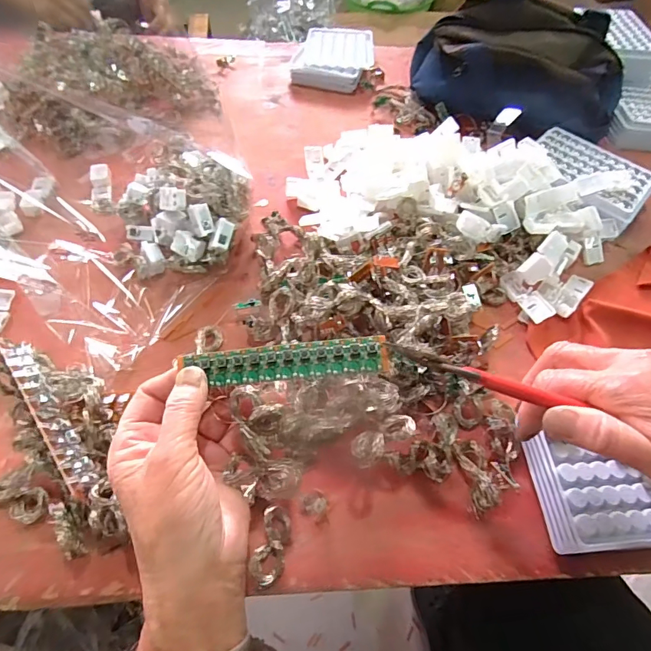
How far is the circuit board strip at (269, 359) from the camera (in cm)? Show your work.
Opposite edges: (178, 367), (385, 347)
Real size ≈ 12.4 cm
Size in the image = sqrt((385 - 178)^2 + (367 - 347)^2) = 208 px
Focal length ≈ 440 px
Depth = focal length * real size / size in the image = 440 * 12.4 / 208 = 26.2 cm
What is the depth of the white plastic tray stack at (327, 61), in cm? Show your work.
Opposite edges: (291, 61), (375, 61)
Real size ≈ 11.5 cm
Size in the image = 375 - 291 = 84 px
Depth = focal length * real size / size in the image = 440 * 11.5 / 84 = 60.2 cm
